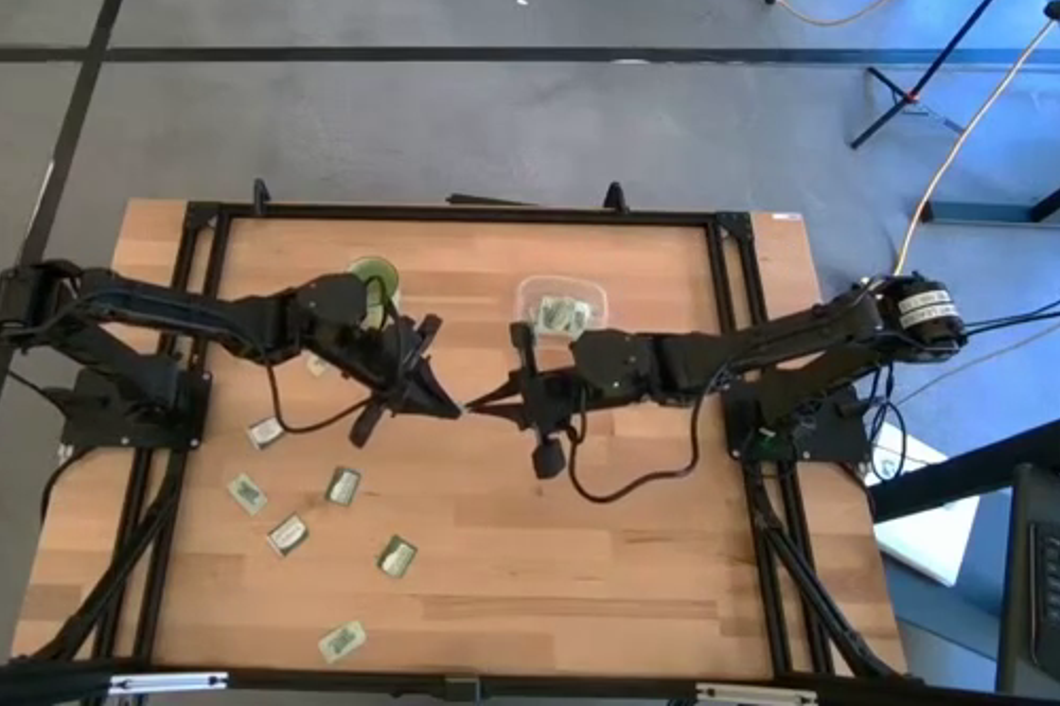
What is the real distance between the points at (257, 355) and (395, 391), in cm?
16.2
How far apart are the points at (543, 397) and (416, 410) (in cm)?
16.6
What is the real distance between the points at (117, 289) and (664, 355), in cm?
58.7
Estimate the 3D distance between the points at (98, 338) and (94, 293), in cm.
14.4
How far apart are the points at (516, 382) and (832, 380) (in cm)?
38.5
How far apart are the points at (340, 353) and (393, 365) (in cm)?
7.8
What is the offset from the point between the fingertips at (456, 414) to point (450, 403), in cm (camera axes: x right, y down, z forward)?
-0.8, -1.3, -0.4
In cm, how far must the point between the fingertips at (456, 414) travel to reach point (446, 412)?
1.6
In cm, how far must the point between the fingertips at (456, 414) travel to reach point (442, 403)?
2.4
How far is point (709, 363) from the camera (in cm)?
72.9
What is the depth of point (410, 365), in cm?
81.1
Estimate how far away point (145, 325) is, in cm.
71.9
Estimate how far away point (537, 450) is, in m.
0.78
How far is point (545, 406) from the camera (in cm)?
72.3
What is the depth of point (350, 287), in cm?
73.2
